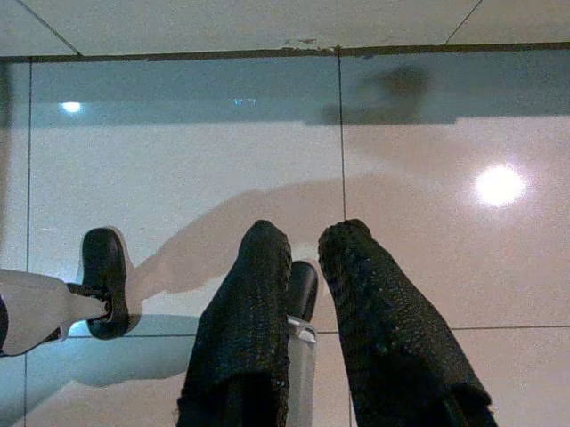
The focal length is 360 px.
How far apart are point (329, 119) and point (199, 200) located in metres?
0.268

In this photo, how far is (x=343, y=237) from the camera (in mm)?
88

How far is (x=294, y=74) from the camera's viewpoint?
63.1 centimetres

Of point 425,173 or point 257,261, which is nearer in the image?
point 257,261

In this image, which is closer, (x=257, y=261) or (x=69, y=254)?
(x=257, y=261)

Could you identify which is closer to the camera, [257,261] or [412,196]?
[257,261]

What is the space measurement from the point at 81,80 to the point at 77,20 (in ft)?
0.458

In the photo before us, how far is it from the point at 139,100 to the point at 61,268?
0.330 m

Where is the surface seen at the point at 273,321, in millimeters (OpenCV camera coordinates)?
(-2, 21, 65)

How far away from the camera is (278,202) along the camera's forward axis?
2.033ft

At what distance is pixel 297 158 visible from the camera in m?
0.625

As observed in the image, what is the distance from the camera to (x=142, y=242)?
629 millimetres

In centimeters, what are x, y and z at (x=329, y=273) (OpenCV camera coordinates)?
(1.2, 1.7, 9.3)

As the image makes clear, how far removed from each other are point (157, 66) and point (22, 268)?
1.423 feet

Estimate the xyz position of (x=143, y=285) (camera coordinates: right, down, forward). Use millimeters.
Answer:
(-244, 135, 623)

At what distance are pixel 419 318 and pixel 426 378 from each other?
10mm

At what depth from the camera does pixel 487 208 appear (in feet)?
2.006

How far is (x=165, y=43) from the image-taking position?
59.1cm

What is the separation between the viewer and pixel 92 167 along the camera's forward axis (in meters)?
0.638

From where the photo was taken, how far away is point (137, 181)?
63.3 cm

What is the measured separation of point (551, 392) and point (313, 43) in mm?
711
